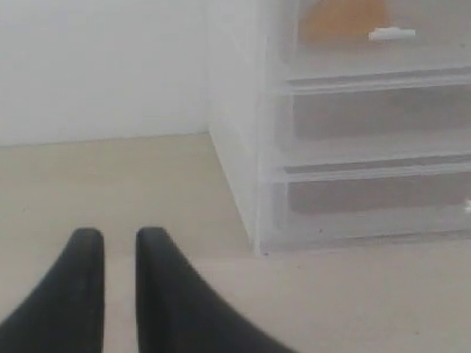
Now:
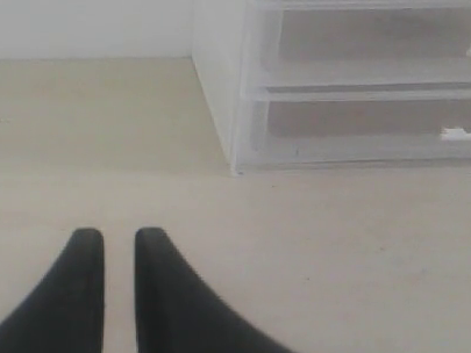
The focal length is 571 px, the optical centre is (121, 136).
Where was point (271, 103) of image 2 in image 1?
[290, 184]
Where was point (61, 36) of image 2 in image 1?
[80, 119]
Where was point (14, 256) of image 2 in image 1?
hidden
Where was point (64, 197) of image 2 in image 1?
hidden
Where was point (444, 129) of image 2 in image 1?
[468, 201]
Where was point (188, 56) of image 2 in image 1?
[205, 132]
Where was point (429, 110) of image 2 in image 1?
[450, 183]
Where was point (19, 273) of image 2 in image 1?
out of view
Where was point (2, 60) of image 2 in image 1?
[25, 145]
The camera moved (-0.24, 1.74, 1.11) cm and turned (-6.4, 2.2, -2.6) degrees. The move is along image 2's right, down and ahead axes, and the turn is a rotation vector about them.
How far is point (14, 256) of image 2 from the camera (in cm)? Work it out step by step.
Match in image 1: hidden, so can't triangulate
Estimated depth ≈ 39.1 cm
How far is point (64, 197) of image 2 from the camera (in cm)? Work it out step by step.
Match in image 1: hidden, so can't triangulate
Estimated depth ≈ 44.7 cm
